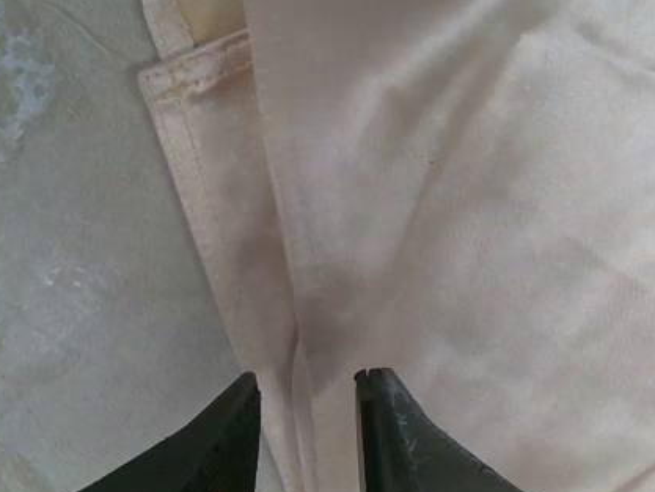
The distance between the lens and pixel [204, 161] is 16 cm.
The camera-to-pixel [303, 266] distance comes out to 17 cm.
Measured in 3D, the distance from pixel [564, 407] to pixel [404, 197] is 8 cm.
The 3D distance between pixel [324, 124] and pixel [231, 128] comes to 2 cm.
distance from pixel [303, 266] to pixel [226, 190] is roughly 3 cm
